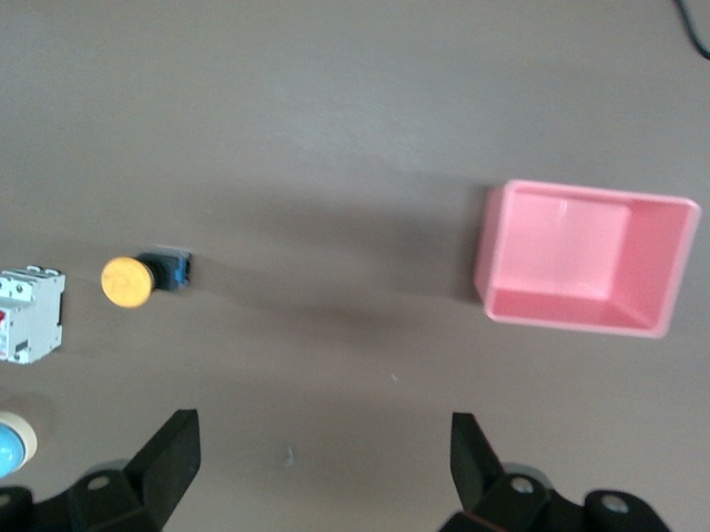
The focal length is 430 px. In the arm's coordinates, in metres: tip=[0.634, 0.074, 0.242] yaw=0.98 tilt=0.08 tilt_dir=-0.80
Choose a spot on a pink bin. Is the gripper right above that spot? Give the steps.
Pink bin: pixel (575, 257)
Spot straight below the gripper: (347, 281)
Gap right in the image: about 0.212 m
Gap up in the image: about 0.021 m
Image right, in the arm's axes = (cos(yaw), sin(yaw)) = (cos(0.98), sin(0.98)) = (0.557, 0.830)
Image up, in the arm's axes = (-sin(yaw), cos(yaw)) = (-0.830, 0.557)
Move = gap right * image right + gap up * image up = 0.212 * (0.557, 0.830) + 0.021 * (-0.830, 0.557) = (0.101, 0.188) m
Goal = tip + move = (0.634, 0.074) + (0.101, 0.188) = (0.735, 0.262) m
Length of the move = sqrt(0.101^2 + 0.188^2) = 0.213 m
Lined up (within 0.02 m)? 0.213 >= 0.02, so no
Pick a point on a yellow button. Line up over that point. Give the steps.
Yellow button: pixel (127, 277)
Spot straight below the gripper: (347, 281)
Gap right in the image: about -0.166 m
Gap up in the image: about 0.022 m
Image right, in the arm's axes = (cos(yaw), sin(yaw)) = (cos(0.98), sin(0.98)) = (0.557, 0.830)
Image up, in the arm's axes = (-sin(yaw), cos(yaw)) = (-0.830, 0.557)
Move = gap right * image right + gap up * image up = -0.166 * (0.557, 0.830) + 0.022 * (-0.830, 0.557) = (-0.111, -0.126) m
Goal = tip + move = (0.634, 0.074) + (-0.111, -0.126) = (0.523, -0.052) m
Length of the move = sqrt((-0.111)^2 + (-0.126)^2) = 0.168 m
Lined up before the move (within 0.02 m)? 0.168 >= 0.02, so no
